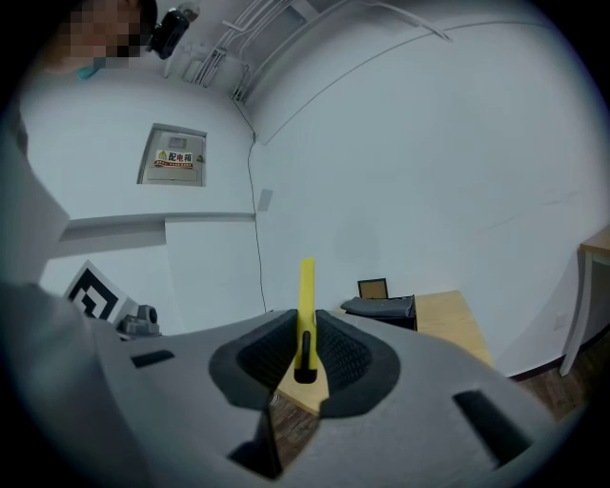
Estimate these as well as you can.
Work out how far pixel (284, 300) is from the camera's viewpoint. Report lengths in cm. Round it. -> 112 centimetres
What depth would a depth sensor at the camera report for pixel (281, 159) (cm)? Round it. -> 103 centimetres
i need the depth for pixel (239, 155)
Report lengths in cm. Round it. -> 111 centimetres
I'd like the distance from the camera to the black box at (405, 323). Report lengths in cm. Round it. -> 35 centimetres
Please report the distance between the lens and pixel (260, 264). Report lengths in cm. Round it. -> 111 centimetres
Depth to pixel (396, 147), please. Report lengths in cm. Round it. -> 55 centimetres
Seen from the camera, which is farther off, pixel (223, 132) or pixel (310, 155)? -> Pixel (223, 132)
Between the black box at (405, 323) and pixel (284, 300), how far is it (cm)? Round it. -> 94 centimetres
